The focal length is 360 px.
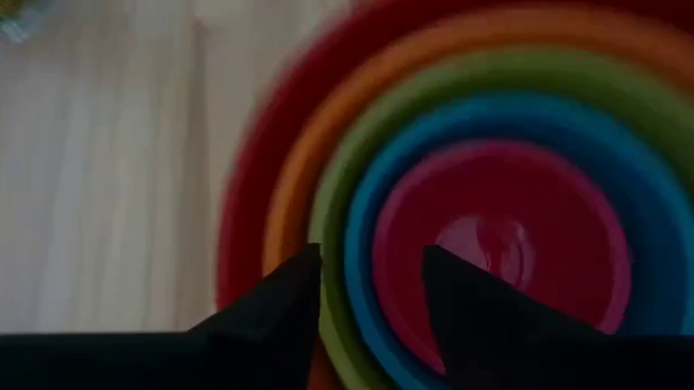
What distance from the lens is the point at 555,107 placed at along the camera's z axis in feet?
0.55

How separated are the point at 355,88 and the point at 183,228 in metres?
0.18

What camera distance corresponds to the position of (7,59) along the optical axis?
32.8cm

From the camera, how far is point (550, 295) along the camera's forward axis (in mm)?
171

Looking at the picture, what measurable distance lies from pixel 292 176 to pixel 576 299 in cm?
14.3

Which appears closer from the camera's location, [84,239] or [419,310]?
[419,310]

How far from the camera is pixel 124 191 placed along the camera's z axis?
0.932 feet

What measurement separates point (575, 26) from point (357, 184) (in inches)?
4.58

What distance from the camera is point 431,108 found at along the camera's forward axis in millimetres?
175

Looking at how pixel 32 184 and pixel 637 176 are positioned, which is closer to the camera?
pixel 637 176

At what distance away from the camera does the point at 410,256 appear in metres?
0.18

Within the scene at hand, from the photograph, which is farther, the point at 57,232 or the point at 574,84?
the point at 57,232

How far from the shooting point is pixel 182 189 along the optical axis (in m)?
0.28

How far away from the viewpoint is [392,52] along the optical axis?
0.534 ft

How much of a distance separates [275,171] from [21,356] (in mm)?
130

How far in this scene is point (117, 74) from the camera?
306 mm

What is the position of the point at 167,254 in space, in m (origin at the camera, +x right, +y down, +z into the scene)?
(-0.135, 0.045, 0.269)

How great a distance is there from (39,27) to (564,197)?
1.458 feet

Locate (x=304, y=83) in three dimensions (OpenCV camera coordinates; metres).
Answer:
(-0.019, -0.050, 0.160)

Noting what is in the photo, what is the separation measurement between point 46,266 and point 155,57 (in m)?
0.19

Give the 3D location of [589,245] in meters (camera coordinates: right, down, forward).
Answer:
(0.113, 0.023, 0.165)
